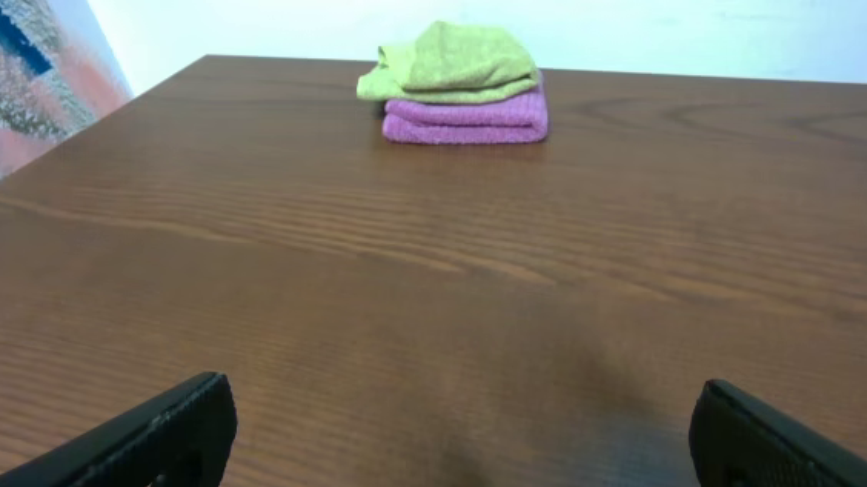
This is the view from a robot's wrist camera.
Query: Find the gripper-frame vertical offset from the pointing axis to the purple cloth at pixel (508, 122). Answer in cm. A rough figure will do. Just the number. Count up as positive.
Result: -4
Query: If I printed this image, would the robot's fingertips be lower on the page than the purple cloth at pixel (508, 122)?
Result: yes
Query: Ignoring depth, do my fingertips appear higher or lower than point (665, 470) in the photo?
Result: higher
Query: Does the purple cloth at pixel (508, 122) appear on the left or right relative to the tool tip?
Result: right
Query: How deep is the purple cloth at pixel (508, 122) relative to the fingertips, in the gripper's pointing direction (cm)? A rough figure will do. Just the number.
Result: 37
